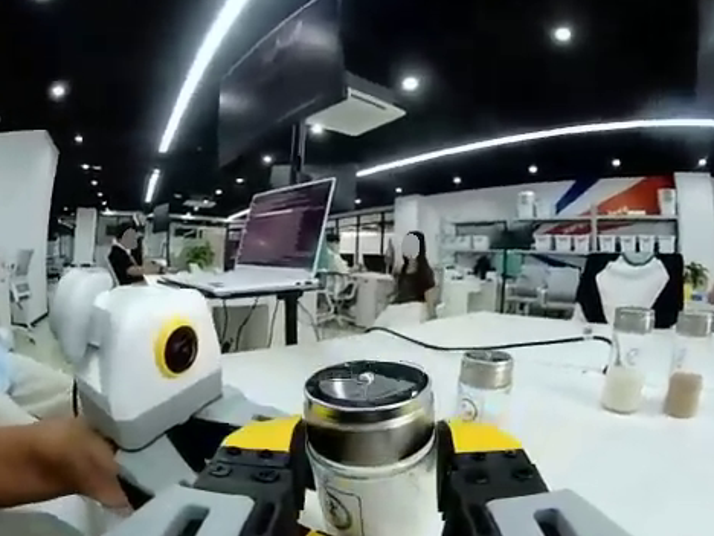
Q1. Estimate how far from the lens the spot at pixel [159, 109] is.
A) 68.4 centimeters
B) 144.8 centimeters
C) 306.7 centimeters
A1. C) 306.7 centimeters

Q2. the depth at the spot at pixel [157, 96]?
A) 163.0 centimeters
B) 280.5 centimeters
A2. B) 280.5 centimeters

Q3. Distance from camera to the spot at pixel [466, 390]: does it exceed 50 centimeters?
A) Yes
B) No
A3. B) No

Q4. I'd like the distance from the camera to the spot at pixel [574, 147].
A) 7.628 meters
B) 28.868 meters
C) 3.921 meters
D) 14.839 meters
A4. C) 3.921 meters

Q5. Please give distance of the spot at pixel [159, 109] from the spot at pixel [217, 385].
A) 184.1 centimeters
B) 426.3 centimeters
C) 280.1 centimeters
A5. B) 426.3 centimeters

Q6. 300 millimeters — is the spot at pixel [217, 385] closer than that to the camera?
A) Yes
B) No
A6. A) Yes

